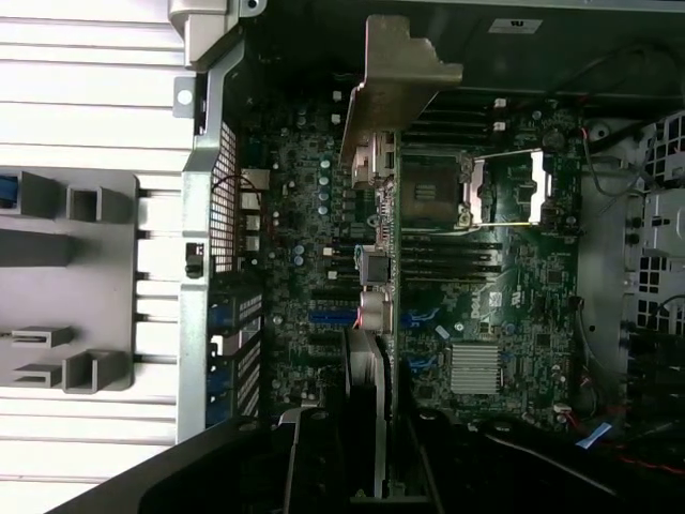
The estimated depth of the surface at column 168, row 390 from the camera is 40.1 centimetres.
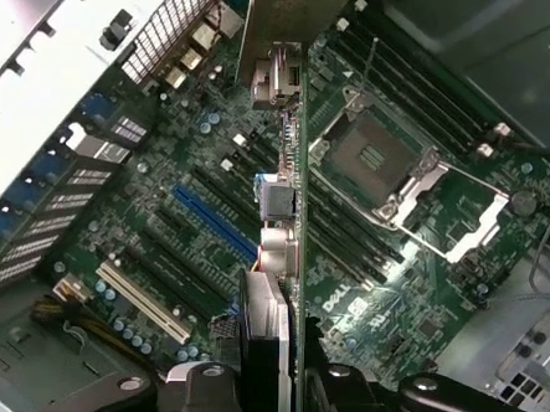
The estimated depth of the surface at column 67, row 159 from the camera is 25.9 centimetres.
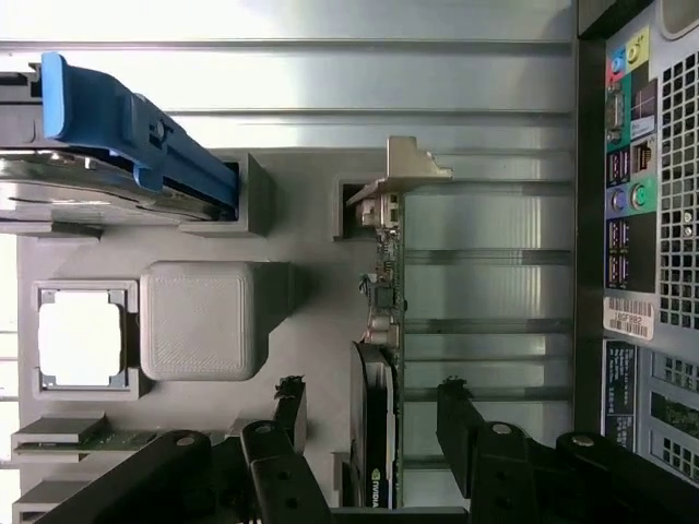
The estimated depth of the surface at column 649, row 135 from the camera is 19.4 centimetres.
